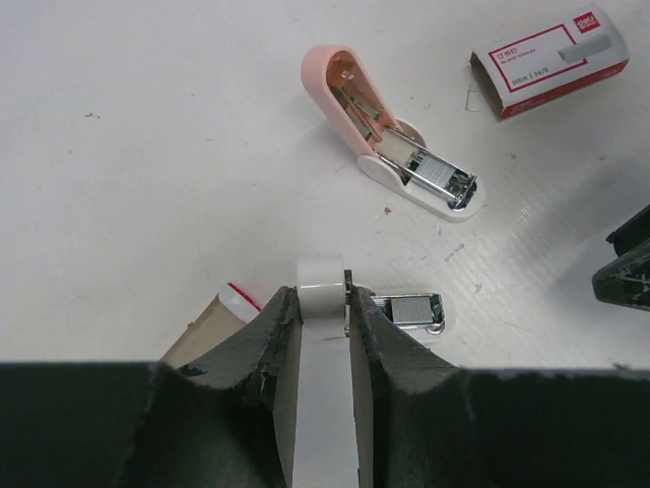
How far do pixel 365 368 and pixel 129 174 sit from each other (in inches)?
8.79

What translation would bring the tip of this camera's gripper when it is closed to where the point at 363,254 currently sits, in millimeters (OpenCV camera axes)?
(20, -15, 64)

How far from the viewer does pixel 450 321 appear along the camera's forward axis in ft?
0.65

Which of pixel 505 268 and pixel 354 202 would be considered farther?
pixel 354 202

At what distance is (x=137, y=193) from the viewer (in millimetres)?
244

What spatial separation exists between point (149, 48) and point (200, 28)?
0.04 metres

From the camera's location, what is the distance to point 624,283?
0.479 feet

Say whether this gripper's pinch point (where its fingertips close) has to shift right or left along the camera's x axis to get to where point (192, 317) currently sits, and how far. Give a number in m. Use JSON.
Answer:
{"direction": "left", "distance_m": 0.074}

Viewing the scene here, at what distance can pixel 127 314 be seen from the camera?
0.749 feet

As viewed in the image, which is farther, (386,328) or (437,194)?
(437,194)

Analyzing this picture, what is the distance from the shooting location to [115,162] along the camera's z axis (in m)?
0.25

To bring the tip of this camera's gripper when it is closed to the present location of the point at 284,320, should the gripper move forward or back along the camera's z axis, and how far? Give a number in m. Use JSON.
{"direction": "back", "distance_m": 0.042}

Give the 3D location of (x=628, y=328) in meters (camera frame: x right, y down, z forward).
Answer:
(0.142, 0.038, 0.184)

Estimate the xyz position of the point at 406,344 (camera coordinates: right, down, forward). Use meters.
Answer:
(0.019, 0.022, 0.092)

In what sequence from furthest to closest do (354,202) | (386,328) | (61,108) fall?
(61,108)
(354,202)
(386,328)

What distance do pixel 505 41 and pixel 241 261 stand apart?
0.19 m

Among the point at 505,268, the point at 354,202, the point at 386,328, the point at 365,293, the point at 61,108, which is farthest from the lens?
the point at 61,108

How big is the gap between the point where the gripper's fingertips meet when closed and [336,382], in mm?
72

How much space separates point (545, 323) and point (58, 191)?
0.969 ft

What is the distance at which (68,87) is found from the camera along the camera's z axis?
27.2cm

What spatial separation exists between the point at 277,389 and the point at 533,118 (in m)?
0.21

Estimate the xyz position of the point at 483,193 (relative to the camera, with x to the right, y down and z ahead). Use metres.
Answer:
(0.081, -0.028, 0.204)

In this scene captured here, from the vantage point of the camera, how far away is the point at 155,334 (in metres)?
0.22

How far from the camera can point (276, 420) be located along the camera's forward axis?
7.8cm

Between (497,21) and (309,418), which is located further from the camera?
(497,21)

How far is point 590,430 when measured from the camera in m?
0.03

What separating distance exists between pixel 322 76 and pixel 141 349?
0.17 m
